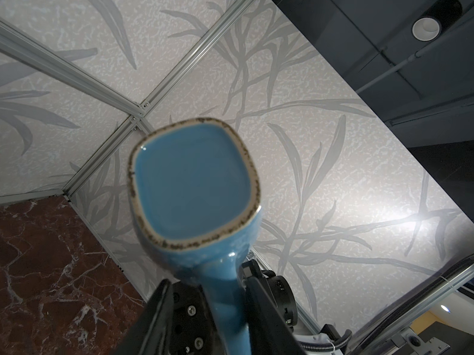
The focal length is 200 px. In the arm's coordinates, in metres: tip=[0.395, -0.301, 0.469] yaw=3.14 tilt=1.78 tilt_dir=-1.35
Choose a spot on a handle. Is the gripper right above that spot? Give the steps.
Handle: at (228, 294)
Going straight down, the gripper lands: below the picture
Error right in the picture ≈ 0.001 m
Error up in the picture ≈ -0.011 m (measured in the arm's xy plane; from this camera angle, the point appears above the landing spot)
Picture right, in the arm's axes = (cos(yaw), sin(yaw)) = (cos(3.14), sin(3.14)) = (-1.000, 0.002)
Picture up, in the arm's axes = (-sin(yaw), cos(yaw)) = (-0.002, -1.000)
Move = error right × picture right + error up × picture up = 0.001 × (-1.000, 0.002) + (-0.011) × (-0.002, -1.000) = (-0.001, 0.011) m
Goal = tip + move = (0.395, -0.301) + (-0.001, 0.011) = (0.394, -0.290) m
Length of the move = √((-0.001)² + 0.011²) = 0.011 m
Lined up (within 0.02 m)? 0.011 < 0.02, so yes
